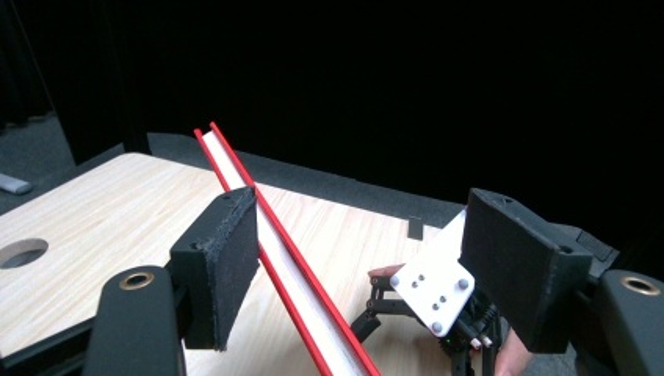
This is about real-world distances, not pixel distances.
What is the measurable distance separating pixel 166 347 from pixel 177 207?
18.76 inches

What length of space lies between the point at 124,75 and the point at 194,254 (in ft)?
5.353

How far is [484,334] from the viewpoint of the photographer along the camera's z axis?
9.81 inches

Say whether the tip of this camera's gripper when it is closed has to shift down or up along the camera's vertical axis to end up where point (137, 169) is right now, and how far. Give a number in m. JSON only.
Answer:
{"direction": "up", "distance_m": 0.037}

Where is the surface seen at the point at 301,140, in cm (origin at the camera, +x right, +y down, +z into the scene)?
(-13.3, -20.9, 148.5)

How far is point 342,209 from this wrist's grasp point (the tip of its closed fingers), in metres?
0.403

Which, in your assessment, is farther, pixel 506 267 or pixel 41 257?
pixel 41 257

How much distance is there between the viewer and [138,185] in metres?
0.520

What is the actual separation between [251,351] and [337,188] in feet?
4.202

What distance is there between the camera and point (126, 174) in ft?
1.776

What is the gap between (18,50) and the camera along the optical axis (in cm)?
203.8

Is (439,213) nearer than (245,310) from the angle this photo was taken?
No

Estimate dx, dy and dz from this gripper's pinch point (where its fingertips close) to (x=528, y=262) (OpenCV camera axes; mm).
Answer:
(33, 9, -40)

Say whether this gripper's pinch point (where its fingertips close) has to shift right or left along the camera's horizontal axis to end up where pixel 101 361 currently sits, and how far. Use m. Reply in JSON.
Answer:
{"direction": "left", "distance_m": 0.041}

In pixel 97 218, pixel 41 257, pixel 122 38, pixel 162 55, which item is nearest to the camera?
pixel 41 257

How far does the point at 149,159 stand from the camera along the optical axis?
58.9 cm

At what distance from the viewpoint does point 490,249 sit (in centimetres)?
8.8

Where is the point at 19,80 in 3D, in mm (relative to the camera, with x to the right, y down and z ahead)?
(-1936, -667, 2094)

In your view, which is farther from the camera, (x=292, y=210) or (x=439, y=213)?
(x=439, y=213)

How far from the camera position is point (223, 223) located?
76 millimetres

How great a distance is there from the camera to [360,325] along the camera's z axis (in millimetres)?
313

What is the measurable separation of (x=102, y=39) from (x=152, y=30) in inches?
7.99

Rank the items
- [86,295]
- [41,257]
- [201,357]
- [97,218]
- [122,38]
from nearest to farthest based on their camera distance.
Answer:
[201,357] < [86,295] < [41,257] < [97,218] < [122,38]

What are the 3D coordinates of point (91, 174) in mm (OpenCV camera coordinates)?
(-379, -21, 532)

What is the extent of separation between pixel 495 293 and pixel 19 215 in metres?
0.567

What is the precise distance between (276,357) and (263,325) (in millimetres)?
37

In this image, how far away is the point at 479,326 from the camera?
24.9cm
